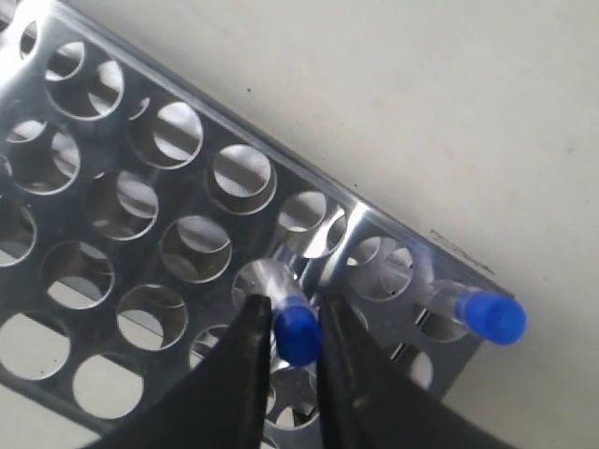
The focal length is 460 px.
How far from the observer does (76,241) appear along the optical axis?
0.140 meters

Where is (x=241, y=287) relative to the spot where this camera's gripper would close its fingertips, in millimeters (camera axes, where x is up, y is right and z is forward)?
(6, -17, 25)

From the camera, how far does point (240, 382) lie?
7.7cm

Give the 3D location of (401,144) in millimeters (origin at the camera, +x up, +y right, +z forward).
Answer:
(31, 52, 231)

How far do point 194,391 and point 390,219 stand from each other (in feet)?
0.287

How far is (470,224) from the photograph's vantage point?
0.786ft

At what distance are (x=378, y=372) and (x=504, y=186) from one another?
18.6 cm

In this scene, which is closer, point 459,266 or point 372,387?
point 372,387

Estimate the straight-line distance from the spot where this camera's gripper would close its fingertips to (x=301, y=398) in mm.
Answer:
49

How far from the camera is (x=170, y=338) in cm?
14.9

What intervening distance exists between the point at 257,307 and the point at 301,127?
135 millimetres

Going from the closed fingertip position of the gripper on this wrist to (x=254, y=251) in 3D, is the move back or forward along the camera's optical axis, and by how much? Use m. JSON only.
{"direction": "forward", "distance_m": 0.023}

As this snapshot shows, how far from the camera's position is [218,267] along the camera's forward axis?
5.76 inches

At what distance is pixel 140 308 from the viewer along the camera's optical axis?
14.7 centimetres

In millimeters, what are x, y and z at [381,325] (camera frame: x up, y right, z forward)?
(-39, 27, 149)

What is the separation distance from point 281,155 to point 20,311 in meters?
0.092

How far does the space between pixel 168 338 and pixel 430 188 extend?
14.8 cm

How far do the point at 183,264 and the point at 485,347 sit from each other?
18.2 cm

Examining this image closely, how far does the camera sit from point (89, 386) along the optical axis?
234mm

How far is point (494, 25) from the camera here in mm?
226

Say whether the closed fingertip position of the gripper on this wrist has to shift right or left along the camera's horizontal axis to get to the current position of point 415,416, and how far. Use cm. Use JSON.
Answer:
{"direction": "right", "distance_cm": 1.7}

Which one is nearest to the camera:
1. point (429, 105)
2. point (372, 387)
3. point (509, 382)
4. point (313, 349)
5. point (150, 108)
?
point (372, 387)

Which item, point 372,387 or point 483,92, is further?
point 483,92

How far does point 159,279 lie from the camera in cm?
14.3

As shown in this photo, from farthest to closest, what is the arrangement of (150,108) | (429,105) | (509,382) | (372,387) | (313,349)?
(509,382)
(429,105)
(150,108)
(313,349)
(372,387)

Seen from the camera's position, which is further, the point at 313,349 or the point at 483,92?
the point at 483,92

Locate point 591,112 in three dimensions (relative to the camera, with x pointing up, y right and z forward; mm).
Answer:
(47, 148, 236)
